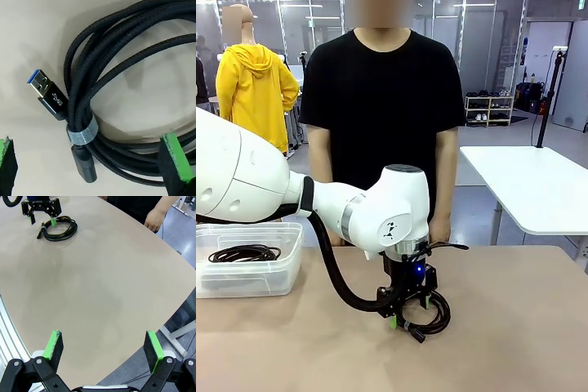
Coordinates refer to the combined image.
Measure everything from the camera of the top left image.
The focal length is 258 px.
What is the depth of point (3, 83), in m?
0.16
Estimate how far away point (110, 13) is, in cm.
14.3
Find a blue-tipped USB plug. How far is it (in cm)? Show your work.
Position in the image: (43, 89)
Opposite edges: (41, 102), (58, 88)
Span in pixels = sqrt((58 - 41)^2 + (102 - 88)^2) = 22 px
Real span ≈ 1.3 cm
Distance from the camera = focal length * real span / span in pixels = 258 * 1.3 / 22 = 15.2 cm
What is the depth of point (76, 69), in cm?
15.4
